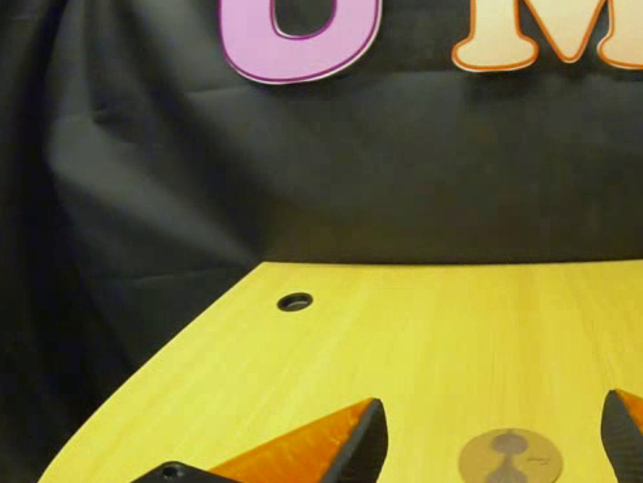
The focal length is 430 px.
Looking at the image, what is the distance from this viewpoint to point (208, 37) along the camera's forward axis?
0.588m

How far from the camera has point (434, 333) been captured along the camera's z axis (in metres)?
0.478

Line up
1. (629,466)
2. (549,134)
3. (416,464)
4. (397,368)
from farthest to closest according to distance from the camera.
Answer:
(549,134), (397,368), (416,464), (629,466)

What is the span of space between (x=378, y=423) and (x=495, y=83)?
0.525 meters

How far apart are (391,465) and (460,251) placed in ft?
1.354

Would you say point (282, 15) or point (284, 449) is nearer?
point (284, 449)

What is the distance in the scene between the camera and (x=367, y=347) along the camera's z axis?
480mm

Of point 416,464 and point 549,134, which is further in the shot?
point 549,134

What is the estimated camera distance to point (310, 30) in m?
0.540

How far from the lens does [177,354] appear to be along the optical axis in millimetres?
529

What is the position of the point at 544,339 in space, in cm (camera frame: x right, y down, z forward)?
(24.2, 13.1, 41.1)

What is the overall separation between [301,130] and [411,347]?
0.377 m

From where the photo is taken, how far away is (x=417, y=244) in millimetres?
637

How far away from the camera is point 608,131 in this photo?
46.9 centimetres

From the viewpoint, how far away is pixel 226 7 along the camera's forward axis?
21.94 inches

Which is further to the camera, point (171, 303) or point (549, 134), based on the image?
point (171, 303)

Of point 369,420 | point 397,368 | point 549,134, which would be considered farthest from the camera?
point 549,134

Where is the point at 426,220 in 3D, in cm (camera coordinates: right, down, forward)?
(15.8, -3.6, 61.5)

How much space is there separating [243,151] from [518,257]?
475 mm

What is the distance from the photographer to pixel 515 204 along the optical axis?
56.2cm

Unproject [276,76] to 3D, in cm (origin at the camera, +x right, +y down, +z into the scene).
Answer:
(-8.5, -26.6, 58.2)

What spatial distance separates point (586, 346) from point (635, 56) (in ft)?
1.517

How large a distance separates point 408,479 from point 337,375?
171 mm
